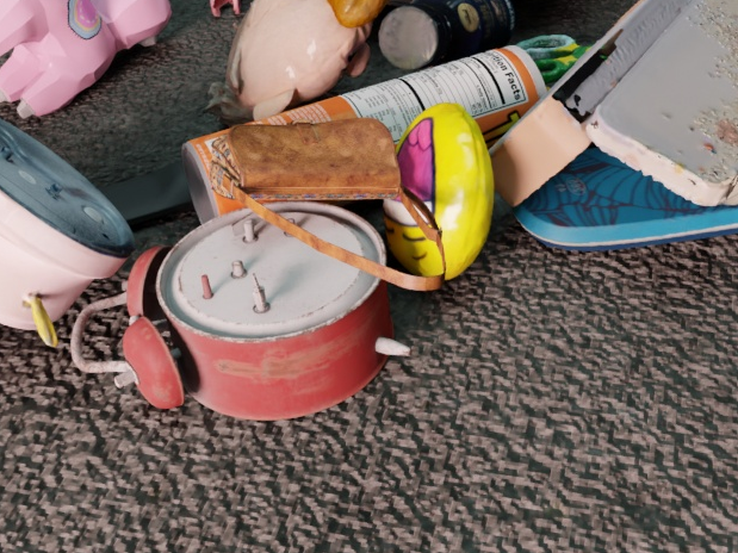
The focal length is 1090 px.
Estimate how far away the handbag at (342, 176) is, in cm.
50.1
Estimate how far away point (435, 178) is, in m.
0.547
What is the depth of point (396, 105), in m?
0.613
